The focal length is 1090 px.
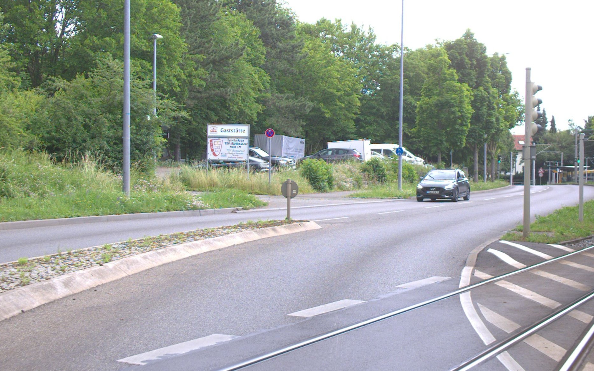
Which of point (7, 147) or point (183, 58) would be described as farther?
point (183, 58)

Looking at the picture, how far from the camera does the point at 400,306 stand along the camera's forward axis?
38.9 feet

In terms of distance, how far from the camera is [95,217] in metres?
24.2

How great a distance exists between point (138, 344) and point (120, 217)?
16537 millimetres

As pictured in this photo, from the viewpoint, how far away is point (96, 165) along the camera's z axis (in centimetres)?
3814

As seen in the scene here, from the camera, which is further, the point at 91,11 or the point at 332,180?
the point at 91,11

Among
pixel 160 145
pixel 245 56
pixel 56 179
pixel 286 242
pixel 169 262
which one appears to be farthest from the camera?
pixel 245 56

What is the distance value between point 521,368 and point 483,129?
67.9 metres

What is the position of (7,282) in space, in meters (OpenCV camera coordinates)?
(-3.07, 1.02, 11.54)

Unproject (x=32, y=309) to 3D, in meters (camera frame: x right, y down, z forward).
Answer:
(-2.51, 1.17, 10.32)

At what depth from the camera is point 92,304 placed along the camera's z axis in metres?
11.1

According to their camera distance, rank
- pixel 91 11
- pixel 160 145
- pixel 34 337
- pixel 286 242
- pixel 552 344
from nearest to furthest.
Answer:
pixel 34 337 < pixel 552 344 < pixel 286 242 < pixel 160 145 < pixel 91 11

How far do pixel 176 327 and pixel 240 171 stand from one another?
41.3 metres

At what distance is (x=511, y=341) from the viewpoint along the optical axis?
9.65m

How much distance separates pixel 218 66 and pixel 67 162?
3662cm

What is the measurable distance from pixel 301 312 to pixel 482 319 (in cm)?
183

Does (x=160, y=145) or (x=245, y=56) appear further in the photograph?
(x=245, y=56)

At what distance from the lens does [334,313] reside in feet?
36.2

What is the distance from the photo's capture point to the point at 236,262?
16200 mm

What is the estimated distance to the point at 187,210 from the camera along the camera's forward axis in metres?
28.8

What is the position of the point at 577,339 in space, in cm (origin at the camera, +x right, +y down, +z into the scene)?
(255, 139, 990)

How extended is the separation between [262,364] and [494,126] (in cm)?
7177

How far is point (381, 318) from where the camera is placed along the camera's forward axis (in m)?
10.8
